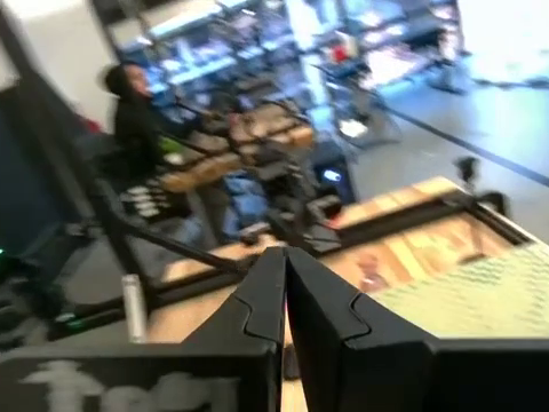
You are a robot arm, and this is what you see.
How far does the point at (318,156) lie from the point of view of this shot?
I'd estimate 258.1cm.
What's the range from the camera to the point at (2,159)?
Somewhere near 297.5cm.
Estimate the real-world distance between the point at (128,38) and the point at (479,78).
Around 387.5cm.
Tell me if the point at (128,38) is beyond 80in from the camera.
yes
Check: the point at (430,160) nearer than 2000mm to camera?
no
